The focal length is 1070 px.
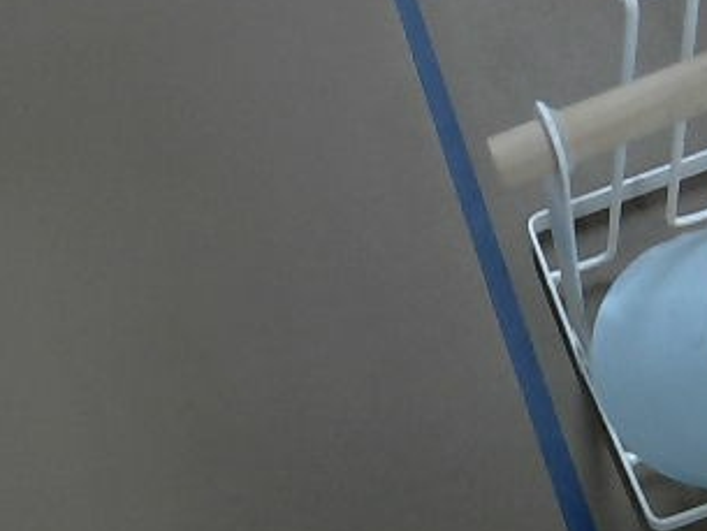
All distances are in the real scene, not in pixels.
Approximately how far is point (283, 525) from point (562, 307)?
0.456 feet

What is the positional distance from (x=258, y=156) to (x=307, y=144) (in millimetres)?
23

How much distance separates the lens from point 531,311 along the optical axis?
429 mm

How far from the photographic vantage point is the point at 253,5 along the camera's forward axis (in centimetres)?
53.0

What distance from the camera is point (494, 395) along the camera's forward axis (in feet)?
1.375

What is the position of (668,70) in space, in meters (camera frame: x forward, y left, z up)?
(0.256, -0.073, 0.045)

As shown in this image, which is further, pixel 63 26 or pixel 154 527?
pixel 63 26

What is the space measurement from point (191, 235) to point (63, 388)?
89mm

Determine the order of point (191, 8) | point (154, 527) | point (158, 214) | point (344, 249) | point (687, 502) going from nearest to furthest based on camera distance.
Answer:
point (687, 502), point (154, 527), point (344, 249), point (158, 214), point (191, 8)

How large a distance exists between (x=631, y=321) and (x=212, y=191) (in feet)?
0.827

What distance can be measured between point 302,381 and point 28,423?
5.04 inches

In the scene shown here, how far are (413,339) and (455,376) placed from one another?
0.024 m

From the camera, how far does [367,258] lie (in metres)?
0.458

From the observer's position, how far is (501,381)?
1.380 ft

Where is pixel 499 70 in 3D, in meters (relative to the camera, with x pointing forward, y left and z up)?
(0.478, -0.064, 0.085)

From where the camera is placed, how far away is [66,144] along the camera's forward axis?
0.528m

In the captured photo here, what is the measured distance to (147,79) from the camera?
1.738ft

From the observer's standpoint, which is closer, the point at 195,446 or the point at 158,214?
the point at 195,446

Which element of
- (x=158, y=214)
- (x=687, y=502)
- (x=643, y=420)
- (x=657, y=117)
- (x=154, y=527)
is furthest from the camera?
(x=158, y=214)

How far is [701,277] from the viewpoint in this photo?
0.259 m

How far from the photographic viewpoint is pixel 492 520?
1.310 ft

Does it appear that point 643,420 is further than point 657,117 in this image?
Yes

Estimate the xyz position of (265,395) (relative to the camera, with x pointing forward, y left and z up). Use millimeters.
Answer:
(446, 37, -54)
